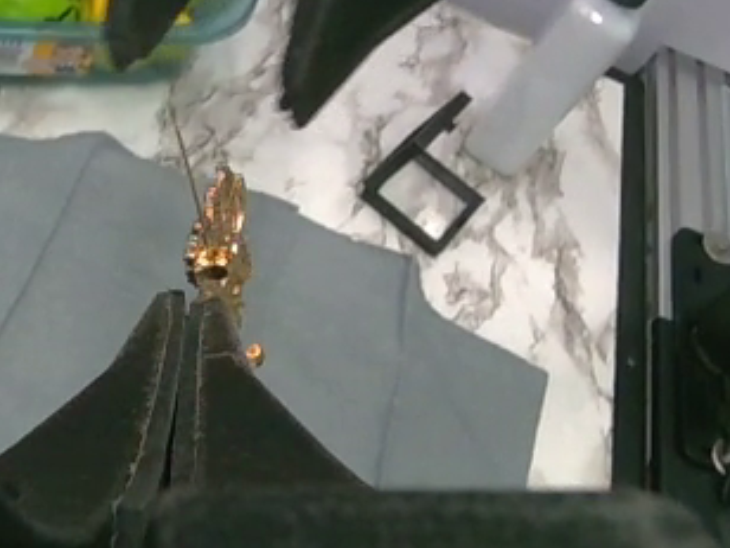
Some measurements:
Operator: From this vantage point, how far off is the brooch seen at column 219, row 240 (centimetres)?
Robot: around 15.1 cm
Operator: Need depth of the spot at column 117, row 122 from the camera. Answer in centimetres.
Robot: around 62.6 cm
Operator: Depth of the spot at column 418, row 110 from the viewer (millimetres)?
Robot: around 744 mm
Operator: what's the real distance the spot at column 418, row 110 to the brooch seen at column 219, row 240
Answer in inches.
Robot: around 24.0 in
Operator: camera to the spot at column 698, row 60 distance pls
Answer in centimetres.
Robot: around 89.4 cm
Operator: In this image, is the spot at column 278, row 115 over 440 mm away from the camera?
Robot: yep
